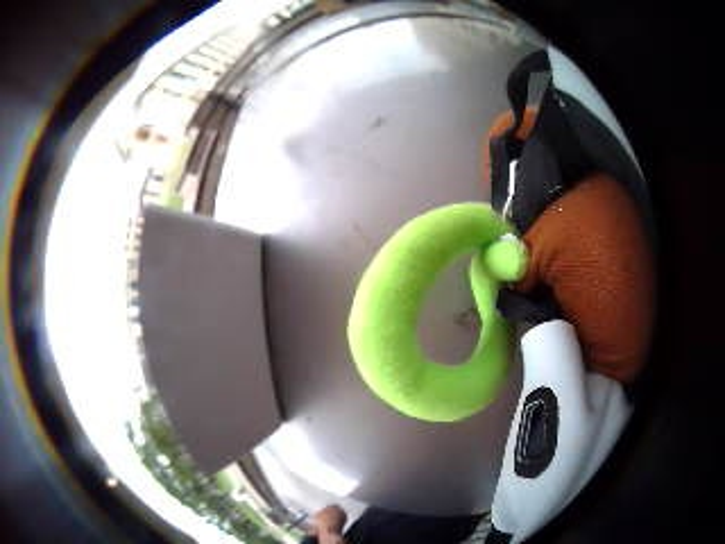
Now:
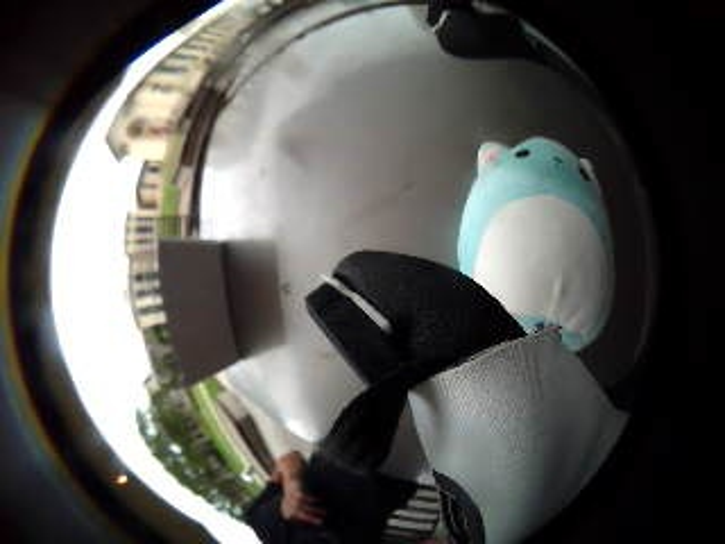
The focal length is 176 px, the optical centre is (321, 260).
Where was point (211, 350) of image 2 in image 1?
[256, 424]
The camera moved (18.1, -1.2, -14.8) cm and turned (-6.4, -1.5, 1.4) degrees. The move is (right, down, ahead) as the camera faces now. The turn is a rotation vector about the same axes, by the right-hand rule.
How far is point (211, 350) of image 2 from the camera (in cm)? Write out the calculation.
Match in image 1: (256, 424)
Lens distortion: too large to triangulate
Estimated depth ≈ 33.9 cm
